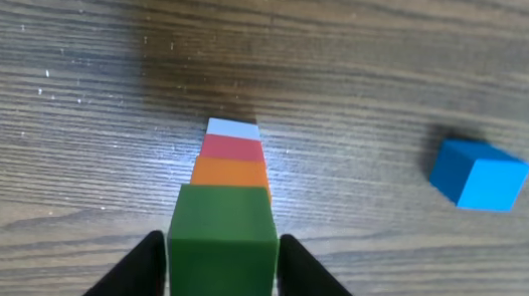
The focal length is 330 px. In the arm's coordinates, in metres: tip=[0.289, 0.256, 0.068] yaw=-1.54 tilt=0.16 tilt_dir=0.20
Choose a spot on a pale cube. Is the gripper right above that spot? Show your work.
Pale cube: pixel (232, 127)
Spot straight below the gripper: (219, 250)
Error right in the picture: about 0.004 m
Error up in the picture: about 0.018 m
Picture right, in the arm's axes = (cos(yaw), sin(yaw)) = (cos(-1.54), sin(-1.54)) = (0.031, -1.000)
Picture up, in the arm's axes = (-sin(yaw), cos(yaw)) = (1.000, 0.031)
Move = error right * picture right + error up * picture up = 0.004 * (0.031, -1.000) + 0.018 * (1.000, 0.031) = (0.018, -0.003) m
Target = tip + move = (0.289, 0.256) + (0.018, -0.003) = (0.307, 0.253) m
Distance to move = sqrt(0.018^2 + (-0.003)^2) = 0.018 m
Lined up (within 0.02 m)? 0.018 < 0.02, so yes
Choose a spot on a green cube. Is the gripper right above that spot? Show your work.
Green cube: pixel (222, 252)
Spot straight below the gripper: (219, 250)
Error right in the picture: about 0.001 m
Error up in the picture: about 0.011 m
Picture right, in the arm's axes = (cos(yaw), sin(yaw)) = (cos(-1.54), sin(-1.54)) = (0.031, -1.000)
Picture up, in the arm's axes = (-sin(yaw), cos(yaw)) = (1.000, 0.031)
Move = error right * picture right + error up * picture up = 0.001 * (0.031, -1.000) + 0.011 * (1.000, 0.031) = (0.011, -0.001) m
Target = tip + move = (0.289, 0.256) + (0.011, -0.001) = (0.300, 0.255) m
Distance to move = sqrt(0.011^2 + (-0.001)^2) = 0.011 m
Lined up (within 0.02 m)? 0.011 < 0.02, so yes
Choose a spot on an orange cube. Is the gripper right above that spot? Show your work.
Orange cube: pixel (232, 173)
Spot straight below the gripper: (219, 250)
Error right in the picture: about 0.003 m
Error up in the picture: about 0.016 m
Picture right, in the arm's axes = (cos(yaw), sin(yaw)) = (cos(-1.54), sin(-1.54)) = (0.031, -1.000)
Picture up, in the arm's axes = (-sin(yaw), cos(yaw)) = (1.000, 0.031)
Move = error right * picture right + error up * picture up = 0.003 * (0.031, -1.000) + 0.016 * (1.000, 0.031) = (0.016, -0.003) m
Target = tip + move = (0.289, 0.256) + (0.016, -0.003) = (0.305, 0.253) m
Distance to move = sqrt(0.016^2 + (-0.003)^2) = 0.016 m
Lined up (within 0.02 m)? 0.016 < 0.02, so yes
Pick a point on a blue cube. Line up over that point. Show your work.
Blue cube: pixel (480, 175)
Spot straight below the gripper: (219, 250)
Error right in the picture: about 0.119 m
Error up in the picture: about 0.002 m
Picture right, in the arm's axes = (cos(yaw), sin(yaw)) = (cos(-1.54), sin(-1.54)) = (0.031, -1.000)
Picture up, in the arm's axes = (-sin(yaw), cos(yaw)) = (1.000, 0.031)
Move = error right * picture right + error up * picture up = 0.119 * (0.031, -1.000) + 0.002 * (1.000, 0.031) = (0.006, -0.119) m
Target = tip + move = (0.289, 0.256) + (0.006, -0.119) = (0.295, 0.137) m
Distance to move = sqrt(0.006^2 + (-0.119)^2) = 0.119 m
Lined up to begin with (within 0.02 m)? 0.119 >= 0.02, so no
